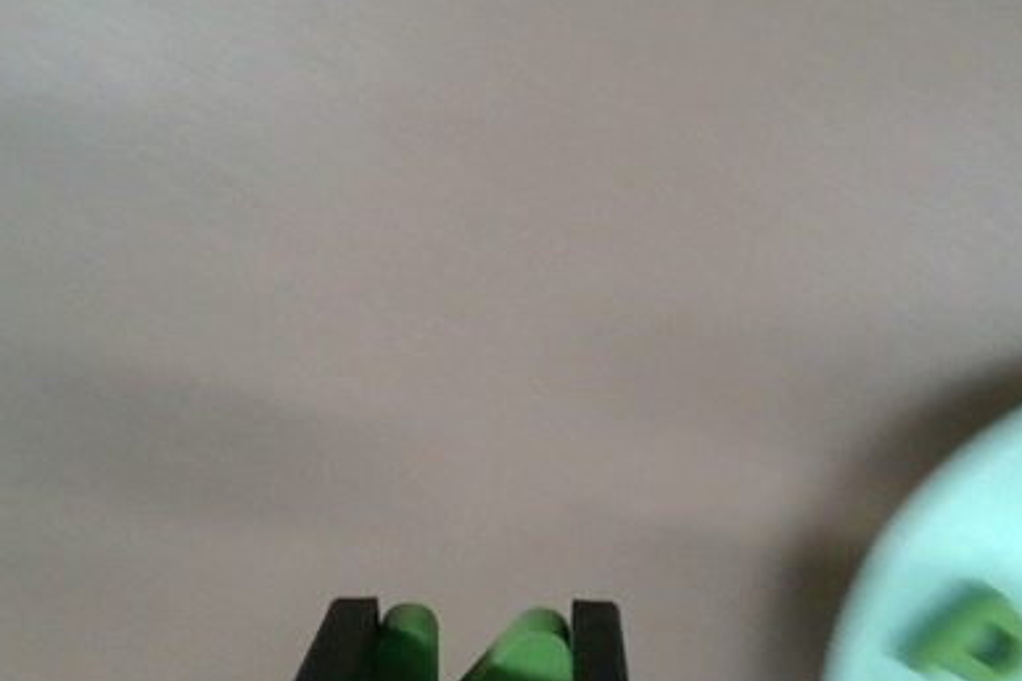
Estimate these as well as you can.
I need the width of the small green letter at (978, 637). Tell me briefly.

The width across the small green letter at (978, 637) works out to 2.6 centimeters.

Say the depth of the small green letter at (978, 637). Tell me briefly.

The small green letter at (978, 637) sits 28.2 centimeters from the camera.

